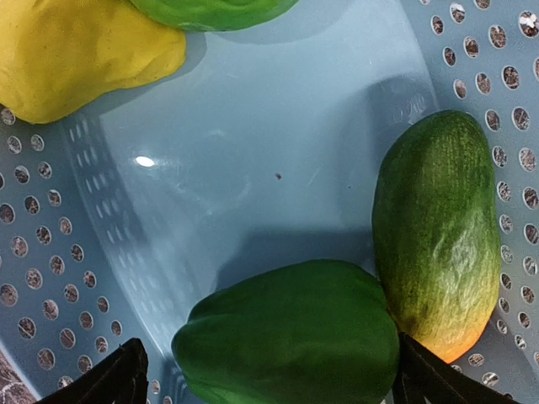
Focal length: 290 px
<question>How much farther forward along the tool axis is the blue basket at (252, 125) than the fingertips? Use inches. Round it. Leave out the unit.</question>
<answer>3</answer>
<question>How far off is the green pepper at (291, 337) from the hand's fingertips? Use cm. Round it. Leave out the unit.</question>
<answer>2</answer>
